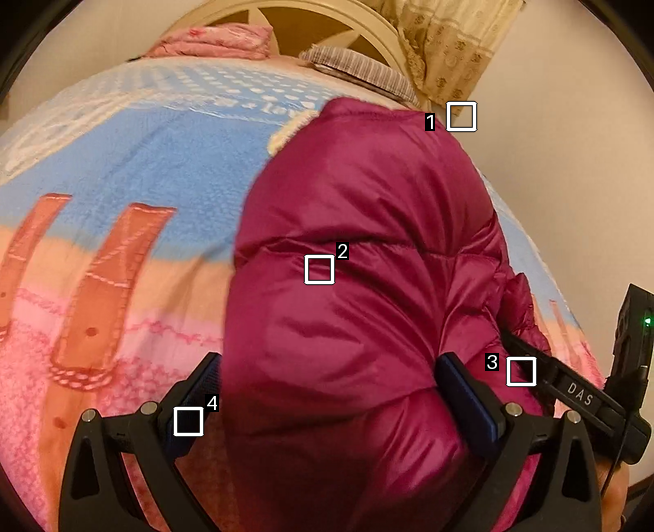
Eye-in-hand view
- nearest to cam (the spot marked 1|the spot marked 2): The spot marked 2
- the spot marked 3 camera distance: 0.101m
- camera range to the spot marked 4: 0.068m
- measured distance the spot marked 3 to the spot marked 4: 0.158m
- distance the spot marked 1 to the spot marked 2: 1.872m
